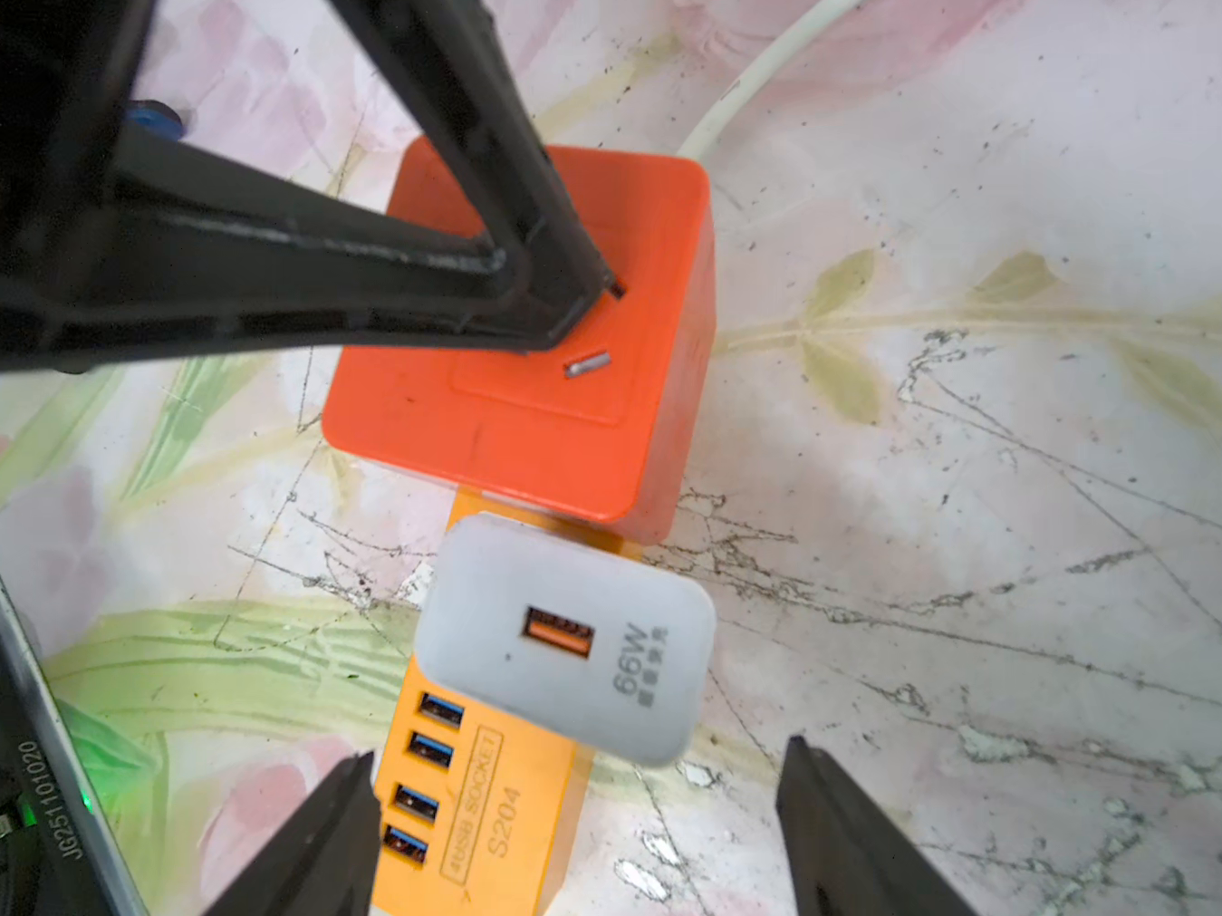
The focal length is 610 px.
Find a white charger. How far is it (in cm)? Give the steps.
Pixel: (562, 631)
Edges: (428, 592), (703, 684)
Size in pixels = √((703 − 428)² + (684 − 592)²) = 290 px
Real size ≈ 5.6 cm
Distance from the camera = focal length × real size / size in pixels = 610 × 5.6 / 290 = 11.8 cm
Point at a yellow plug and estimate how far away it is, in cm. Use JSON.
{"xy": [484, 782], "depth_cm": 15.1}
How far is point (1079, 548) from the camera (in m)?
0.16
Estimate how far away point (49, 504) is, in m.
0.24
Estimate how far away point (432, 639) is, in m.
0.12
